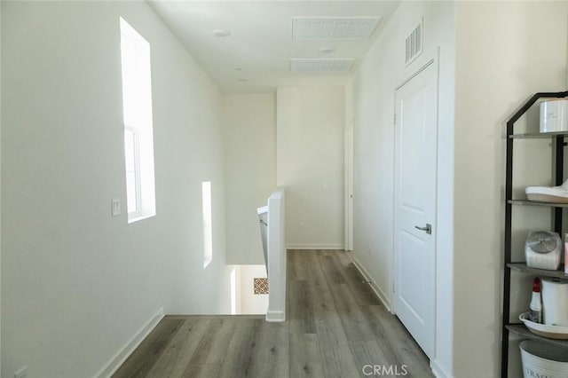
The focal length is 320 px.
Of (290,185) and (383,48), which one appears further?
(290,185)

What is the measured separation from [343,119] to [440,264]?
13.8 ft

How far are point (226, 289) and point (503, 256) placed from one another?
5.36 meters

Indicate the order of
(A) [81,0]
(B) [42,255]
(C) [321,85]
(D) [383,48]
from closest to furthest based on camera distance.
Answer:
(B) [42,255]
(A) [81,0]
(D) [383,48]
(C) [321,85]

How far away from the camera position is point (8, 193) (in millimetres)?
1436

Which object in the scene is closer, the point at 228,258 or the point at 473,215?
the point at 473,215

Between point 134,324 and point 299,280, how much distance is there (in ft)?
6.99

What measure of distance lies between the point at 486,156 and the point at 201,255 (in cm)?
400

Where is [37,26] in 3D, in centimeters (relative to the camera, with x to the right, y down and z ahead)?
(-126, -83, 163)

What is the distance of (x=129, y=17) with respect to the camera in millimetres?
2598

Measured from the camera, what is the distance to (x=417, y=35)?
100 inches

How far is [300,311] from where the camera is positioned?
3.22m

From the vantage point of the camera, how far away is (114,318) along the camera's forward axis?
2314 mm

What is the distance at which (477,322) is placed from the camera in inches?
80.0

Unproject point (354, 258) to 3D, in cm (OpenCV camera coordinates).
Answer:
(112, 110, 506)

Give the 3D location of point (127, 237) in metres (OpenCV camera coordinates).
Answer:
(-1.24, 0.38, 2.54)

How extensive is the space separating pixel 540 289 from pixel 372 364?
1.19m

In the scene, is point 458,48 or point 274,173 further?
point 274,173

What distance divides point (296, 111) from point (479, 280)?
4557 mm

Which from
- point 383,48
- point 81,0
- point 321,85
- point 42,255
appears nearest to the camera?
point 42,255

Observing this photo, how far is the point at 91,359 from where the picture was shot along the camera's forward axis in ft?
6.66

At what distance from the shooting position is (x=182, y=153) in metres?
4.02

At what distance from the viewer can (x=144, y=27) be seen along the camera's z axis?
9.44 feet
